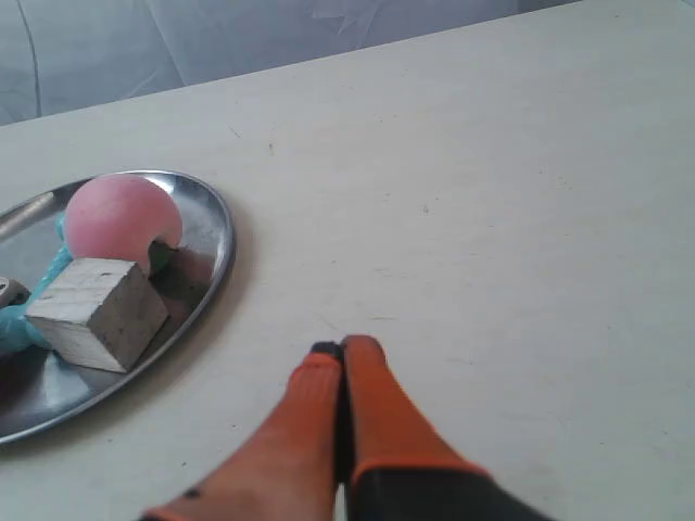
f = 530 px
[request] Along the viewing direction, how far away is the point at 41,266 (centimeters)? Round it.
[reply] Approximately 43 centimeters
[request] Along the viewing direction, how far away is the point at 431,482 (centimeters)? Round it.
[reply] Approximately 7 centimeters
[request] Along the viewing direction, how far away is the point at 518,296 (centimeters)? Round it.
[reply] Approximately 32 centimeters
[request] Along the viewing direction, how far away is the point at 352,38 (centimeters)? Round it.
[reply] Approximately 75 centimeters
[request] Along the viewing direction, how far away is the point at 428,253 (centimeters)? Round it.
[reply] Approximately 36 centimeters
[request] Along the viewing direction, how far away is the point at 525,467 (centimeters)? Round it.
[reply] Approximately 25 centimeters
